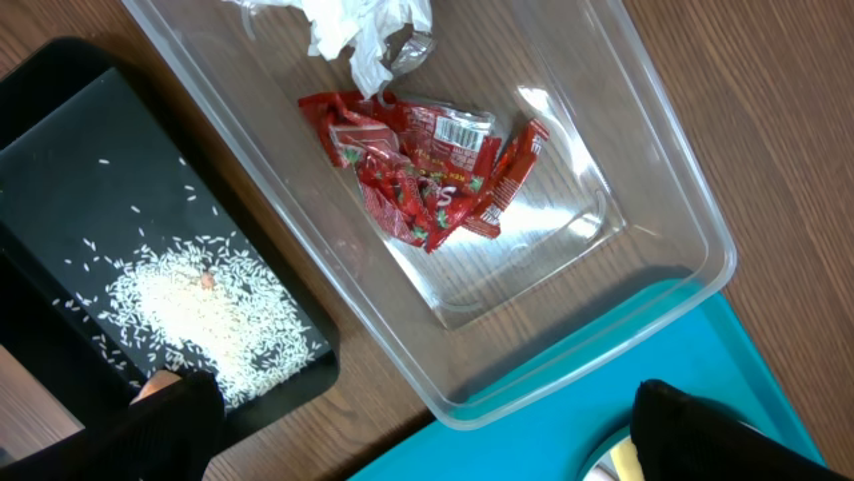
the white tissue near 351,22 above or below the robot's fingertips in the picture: above
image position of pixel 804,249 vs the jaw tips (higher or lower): higher
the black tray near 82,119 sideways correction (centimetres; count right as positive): -23.5
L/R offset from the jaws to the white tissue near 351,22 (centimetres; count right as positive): -4.2
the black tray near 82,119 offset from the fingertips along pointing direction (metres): 0.227
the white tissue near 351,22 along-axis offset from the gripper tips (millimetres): 197
